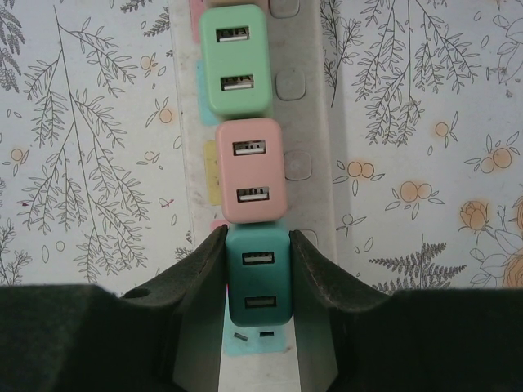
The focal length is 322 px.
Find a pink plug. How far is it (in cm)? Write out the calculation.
Position in the image: (249, 171)
Opposite edges: (247, 120), (256, 222)
Size in pixels = sqrt((256 - 247)^2 + (222 - 120)^2) = 102 px
True size: about 3.9 cm
Depth = focal length * true size / size in pixels = 322 * 3.9 / 102 = 12.3 cm
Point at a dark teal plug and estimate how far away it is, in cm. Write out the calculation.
Position in the image: (259, 279)
Opposite edges: (256, 224), (262, 326)
Size in pixels = sqrt((262 - 256)^2 + (326 - 224)^2) = 102 px
True size: about 4.0 cm
Depth = focal length * true size / size in pixels = 322 * 4.0 / 102 = 12.6 cm
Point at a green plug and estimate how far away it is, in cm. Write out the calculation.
Position in the image: (238, 60)
Opposite edges: (202, 64), (269, 58)
Size in pixels = sqrt((269 - 202)^2 + (64 - 58)^2) = 67 px
True size: about 2.5 cm
Depth = focal length * true size / size in pixels = 322 * 2.5 / 67 = 12.0 cm
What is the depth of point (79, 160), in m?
0.199
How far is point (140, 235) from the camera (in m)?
0.202
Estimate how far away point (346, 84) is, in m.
0.195
